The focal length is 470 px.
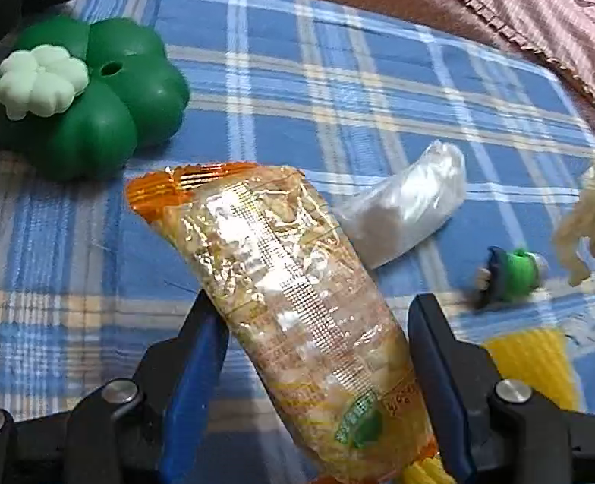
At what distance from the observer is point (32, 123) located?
158 mm

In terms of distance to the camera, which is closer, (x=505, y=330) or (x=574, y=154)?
(x=505, y=330)

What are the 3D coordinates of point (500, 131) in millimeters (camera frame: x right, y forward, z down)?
(143, 300, -75)

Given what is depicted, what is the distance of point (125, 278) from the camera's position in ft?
0.550

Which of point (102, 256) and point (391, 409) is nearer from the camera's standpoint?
point (391, 409)

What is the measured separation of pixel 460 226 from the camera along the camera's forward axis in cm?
23.7

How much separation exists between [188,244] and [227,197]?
0.016m

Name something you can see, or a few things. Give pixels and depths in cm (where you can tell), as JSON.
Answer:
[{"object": "clear-and-orange crinkled plastic snack wrapper", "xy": [284, 289]}, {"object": "green clover-shaped plastic container", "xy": [87, 99], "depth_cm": 16.7}]

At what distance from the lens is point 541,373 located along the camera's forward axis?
169mm

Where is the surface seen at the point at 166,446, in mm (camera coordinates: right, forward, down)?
(-23, 74, 36)

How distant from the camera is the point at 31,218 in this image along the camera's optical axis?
16.5cm

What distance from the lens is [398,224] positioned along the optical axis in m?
0.180

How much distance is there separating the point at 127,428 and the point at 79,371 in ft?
0.271

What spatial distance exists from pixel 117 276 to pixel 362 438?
0.356ft

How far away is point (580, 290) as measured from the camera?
24.2 centimetres

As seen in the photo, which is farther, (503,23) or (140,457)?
(503,23)

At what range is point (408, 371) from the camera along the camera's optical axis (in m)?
0.115

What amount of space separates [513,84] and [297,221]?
1.026 ft
